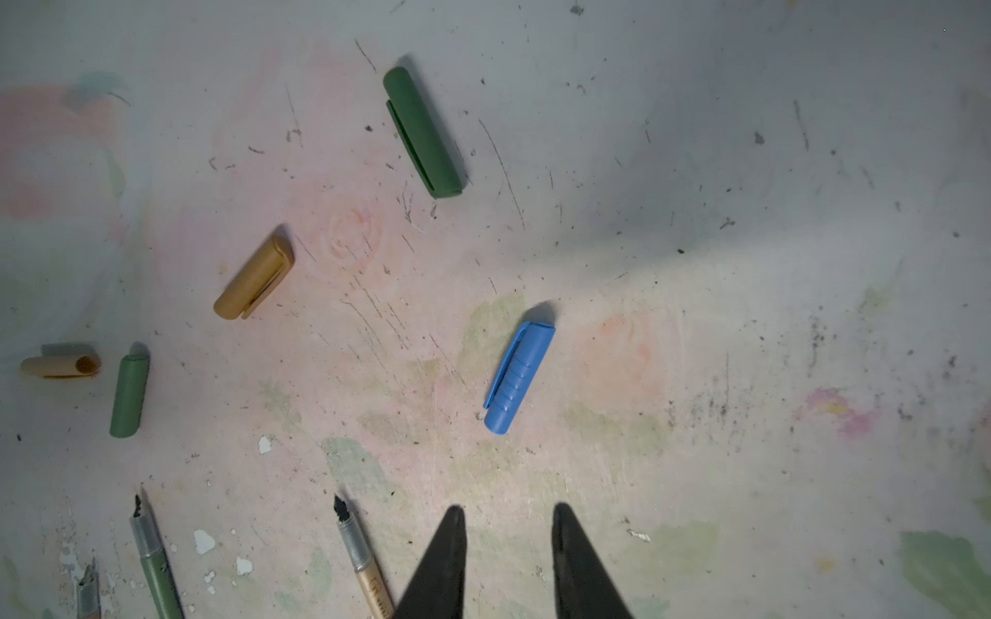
1. In a frame centered on the blue pen cap near (520, 378) with image x pointing right, is the x coordinate of the orange-brown cap near (254, 278) negative or positive? Format: JSON
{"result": "negative"}
2. After spinning the image half a turn, is the orange-brown cap near (254, 278) on the left-hand side? Format: JSON
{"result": "no"}
